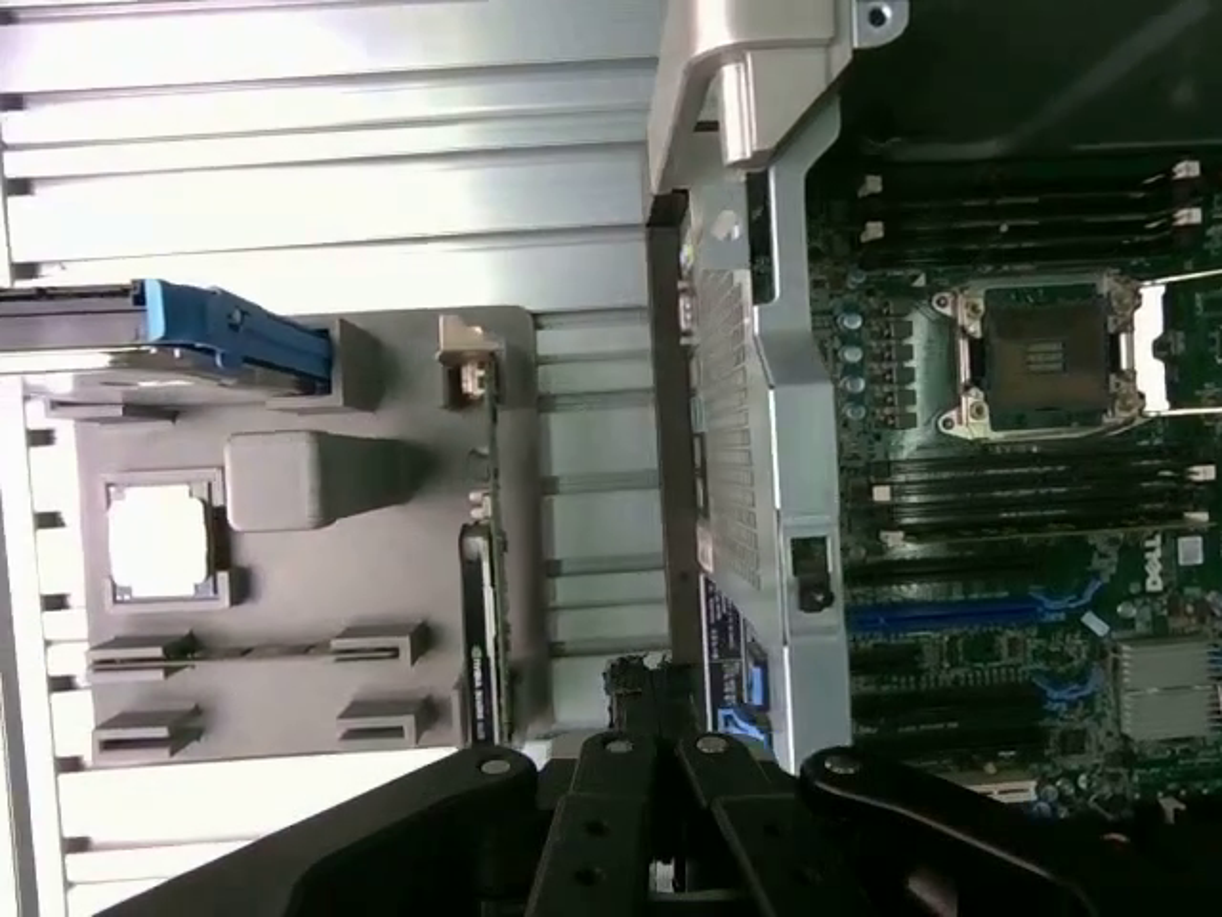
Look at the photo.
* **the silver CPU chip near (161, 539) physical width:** 2 inches.
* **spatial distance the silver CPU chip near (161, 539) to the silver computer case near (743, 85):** 12 inches.
